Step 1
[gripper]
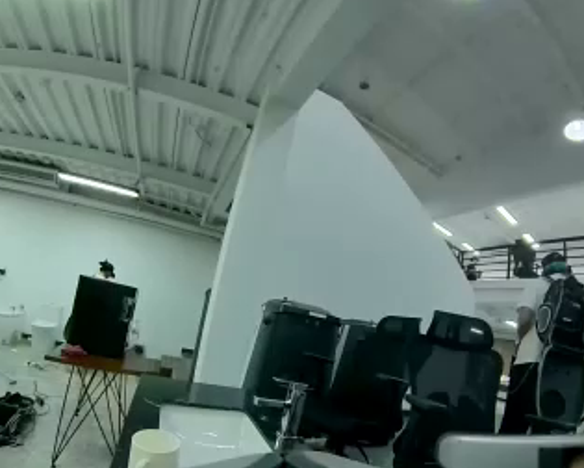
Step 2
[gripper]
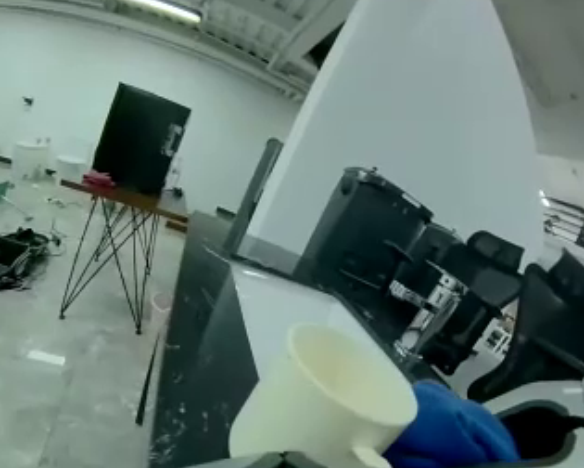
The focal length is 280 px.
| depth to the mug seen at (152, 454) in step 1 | 0.30 m |
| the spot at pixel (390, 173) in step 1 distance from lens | 3.76 m |
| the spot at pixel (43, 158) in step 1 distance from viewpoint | 3.60 m |
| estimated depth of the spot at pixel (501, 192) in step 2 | 2.84 m |
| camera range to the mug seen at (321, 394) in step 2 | 0.09 m |
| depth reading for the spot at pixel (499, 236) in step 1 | 6.26 m |
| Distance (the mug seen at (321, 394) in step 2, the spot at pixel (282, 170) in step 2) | 1.26 m |
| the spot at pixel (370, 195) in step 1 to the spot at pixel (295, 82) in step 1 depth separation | 1.55 m |
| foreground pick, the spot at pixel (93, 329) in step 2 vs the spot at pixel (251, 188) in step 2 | The spot at pixel (93, 329) in step 2 |
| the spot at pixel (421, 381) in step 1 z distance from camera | 1.10 m |
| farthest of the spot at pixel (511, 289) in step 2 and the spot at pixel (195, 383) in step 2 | The spot at pixel (511, 289) in step 2 |
